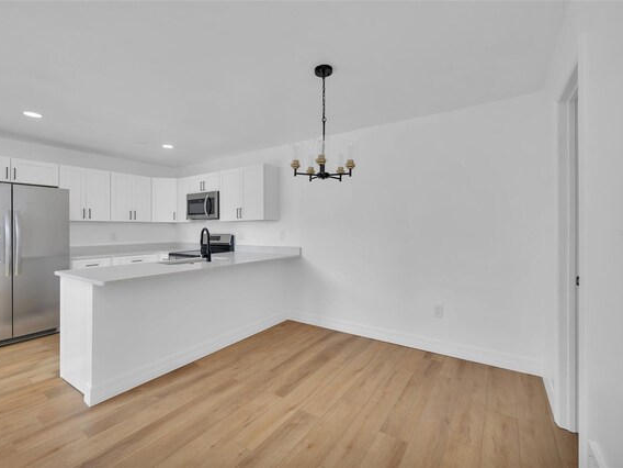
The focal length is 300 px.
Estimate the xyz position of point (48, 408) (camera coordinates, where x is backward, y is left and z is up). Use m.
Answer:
(-2.06, 1.80, -1.19)

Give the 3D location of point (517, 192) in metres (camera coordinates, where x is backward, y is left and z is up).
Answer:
(-2.66, -1.78, 0.36)

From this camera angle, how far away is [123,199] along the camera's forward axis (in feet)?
15.1

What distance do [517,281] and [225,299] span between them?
9.04 feet

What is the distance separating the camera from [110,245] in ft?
15.7

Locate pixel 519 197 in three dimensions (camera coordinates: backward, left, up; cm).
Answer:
(-265, -179, 32)

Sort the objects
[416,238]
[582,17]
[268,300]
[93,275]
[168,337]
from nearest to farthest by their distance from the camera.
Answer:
[582,17] < [93,275] < [168,337] < [416,238] < [268,300]

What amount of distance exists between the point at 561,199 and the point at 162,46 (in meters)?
2.72

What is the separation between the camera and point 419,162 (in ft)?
10.2

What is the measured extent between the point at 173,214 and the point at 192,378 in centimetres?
320

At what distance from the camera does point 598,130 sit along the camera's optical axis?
1230 mm

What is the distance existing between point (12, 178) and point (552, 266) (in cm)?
555

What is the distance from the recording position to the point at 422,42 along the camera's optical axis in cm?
188

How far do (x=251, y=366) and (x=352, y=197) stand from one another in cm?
207

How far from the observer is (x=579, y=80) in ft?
4.51

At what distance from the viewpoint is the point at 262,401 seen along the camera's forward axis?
7.14ft

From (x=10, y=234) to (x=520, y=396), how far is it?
500 cm

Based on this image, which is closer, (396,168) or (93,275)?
(93,275)

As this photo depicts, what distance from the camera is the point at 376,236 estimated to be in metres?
3.38

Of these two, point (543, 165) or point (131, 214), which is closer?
point (543, 165)

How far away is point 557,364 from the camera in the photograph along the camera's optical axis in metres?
1.95

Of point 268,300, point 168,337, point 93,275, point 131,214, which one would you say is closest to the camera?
point 93,275
